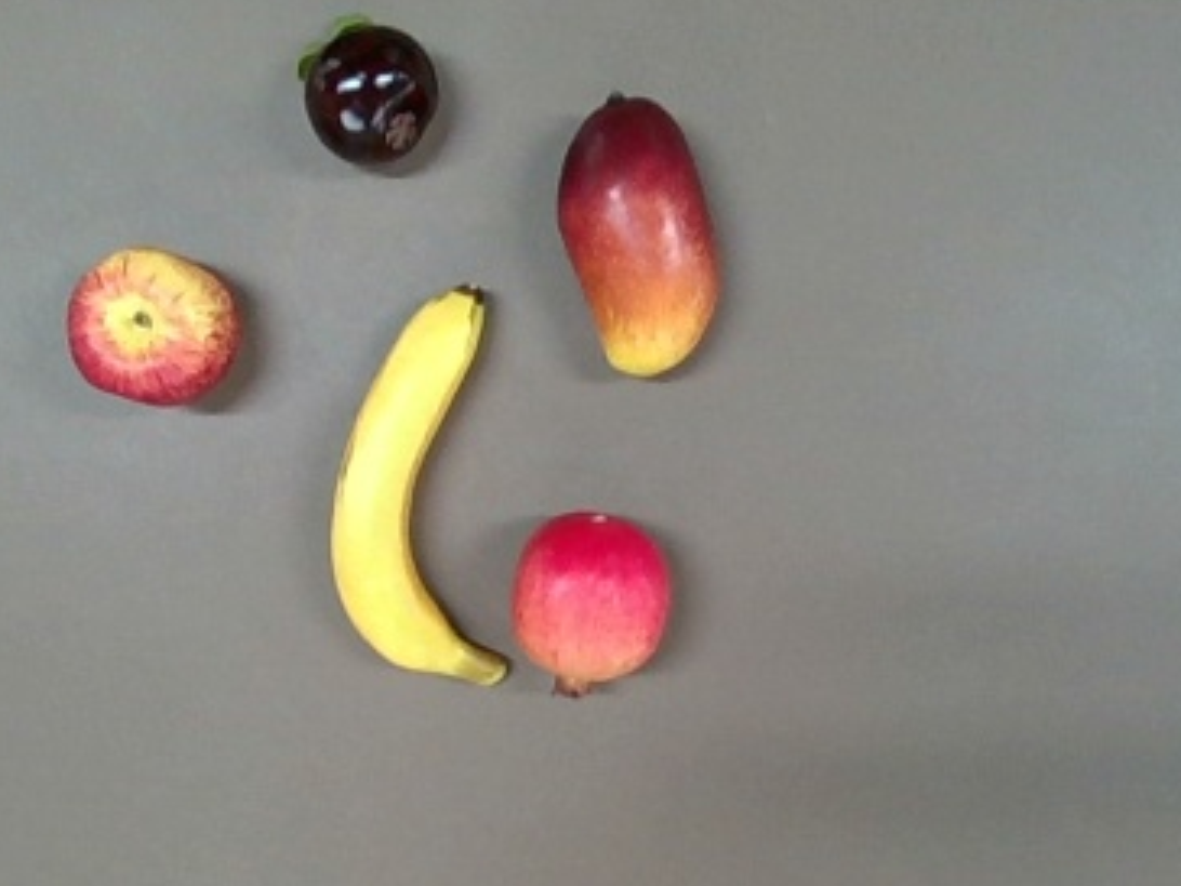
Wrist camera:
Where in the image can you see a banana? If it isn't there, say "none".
(394, 488)
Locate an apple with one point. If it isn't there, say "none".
(157, 329)
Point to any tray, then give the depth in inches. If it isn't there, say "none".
none
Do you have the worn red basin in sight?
nope
